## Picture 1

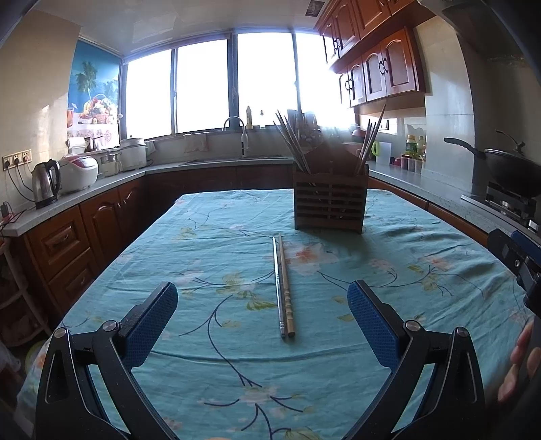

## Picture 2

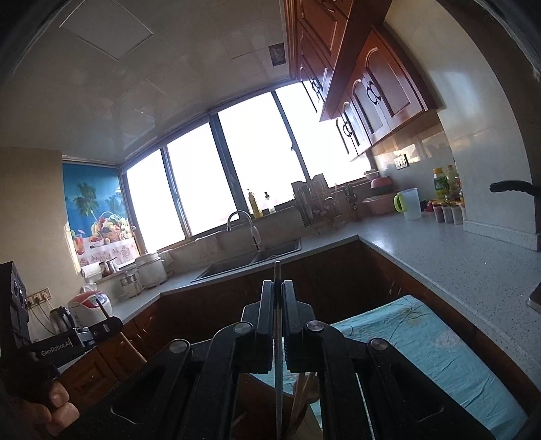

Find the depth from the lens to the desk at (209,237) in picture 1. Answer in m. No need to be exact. 0.39m.
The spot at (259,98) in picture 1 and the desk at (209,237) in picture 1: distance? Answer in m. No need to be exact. 1.92m.
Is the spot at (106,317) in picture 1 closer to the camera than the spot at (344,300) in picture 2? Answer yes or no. Yes.
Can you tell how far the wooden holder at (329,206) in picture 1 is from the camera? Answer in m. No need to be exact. 0.38m.
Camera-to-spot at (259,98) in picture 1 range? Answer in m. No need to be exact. 1.83m.
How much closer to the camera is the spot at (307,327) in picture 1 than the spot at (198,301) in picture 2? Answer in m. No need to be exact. 1.10m.
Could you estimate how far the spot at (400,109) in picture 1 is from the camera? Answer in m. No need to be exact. 1.15m.
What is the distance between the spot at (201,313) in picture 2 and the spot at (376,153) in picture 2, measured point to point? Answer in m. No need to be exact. 1.90m.
